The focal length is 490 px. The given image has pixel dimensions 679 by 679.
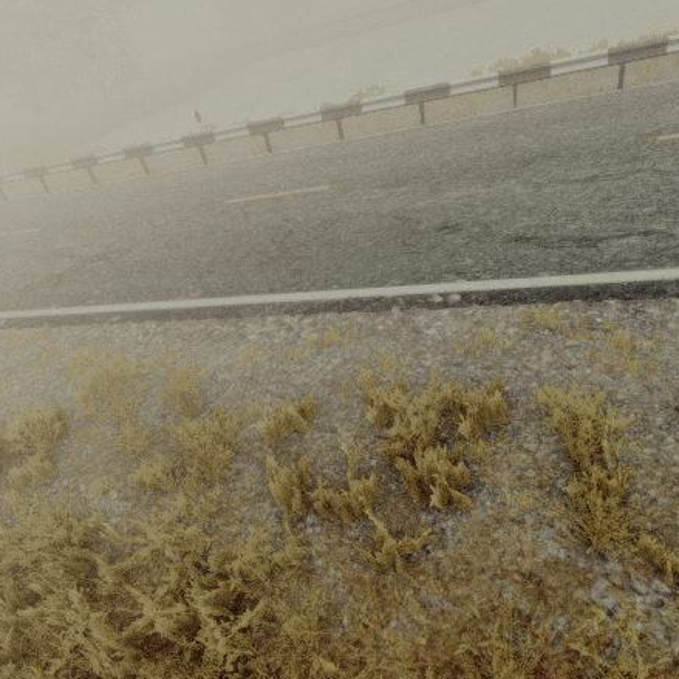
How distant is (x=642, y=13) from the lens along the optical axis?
67.8 feet

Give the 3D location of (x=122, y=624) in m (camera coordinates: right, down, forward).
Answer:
(-1.64, 2.16, 3.58)

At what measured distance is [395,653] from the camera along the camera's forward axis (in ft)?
9.91

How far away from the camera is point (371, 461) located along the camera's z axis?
4.16 metres

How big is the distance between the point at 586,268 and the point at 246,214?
5954 millimetres

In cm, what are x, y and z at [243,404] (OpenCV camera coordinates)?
(-101, 69, 514)

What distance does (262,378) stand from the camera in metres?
5.47

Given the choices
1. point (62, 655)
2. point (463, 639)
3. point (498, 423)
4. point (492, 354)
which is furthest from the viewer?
point (492, 354)

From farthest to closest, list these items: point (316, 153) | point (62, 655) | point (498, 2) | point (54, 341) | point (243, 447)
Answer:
point (498, 2) → point (316, 153) → point (54, 341) → point (243, 447) → point (62, 655)

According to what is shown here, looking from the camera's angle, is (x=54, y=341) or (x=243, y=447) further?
(x=54, y=341)

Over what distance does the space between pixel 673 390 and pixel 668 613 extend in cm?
190

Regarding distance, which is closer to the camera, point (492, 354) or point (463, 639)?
point (463, 639)

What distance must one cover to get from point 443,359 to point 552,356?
101cm

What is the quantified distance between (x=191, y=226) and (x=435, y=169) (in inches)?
180

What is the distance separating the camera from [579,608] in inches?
116

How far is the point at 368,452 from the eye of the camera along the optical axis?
13.9ft

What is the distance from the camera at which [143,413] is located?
5416 mm

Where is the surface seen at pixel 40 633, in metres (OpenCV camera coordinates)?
(-2.12, 2.09, 3.32)

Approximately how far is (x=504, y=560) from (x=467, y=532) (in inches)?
11.9

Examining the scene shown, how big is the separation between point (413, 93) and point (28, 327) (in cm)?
917

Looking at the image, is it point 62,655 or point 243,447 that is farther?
point 243,447

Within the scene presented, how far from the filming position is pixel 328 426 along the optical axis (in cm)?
462

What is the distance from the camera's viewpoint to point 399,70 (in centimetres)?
2316
